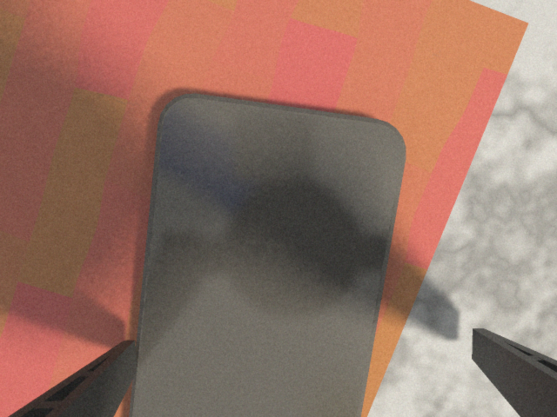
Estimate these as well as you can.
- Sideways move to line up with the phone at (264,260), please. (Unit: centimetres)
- left 1.3 centimeters
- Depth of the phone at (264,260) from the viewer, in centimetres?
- 13.5 centimeters
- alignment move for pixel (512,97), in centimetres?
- right 6.6 centimeters, up 8.0 centimeters
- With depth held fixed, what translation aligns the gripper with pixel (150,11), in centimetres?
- left 4.7 centimeters, up 10.6 centimeters
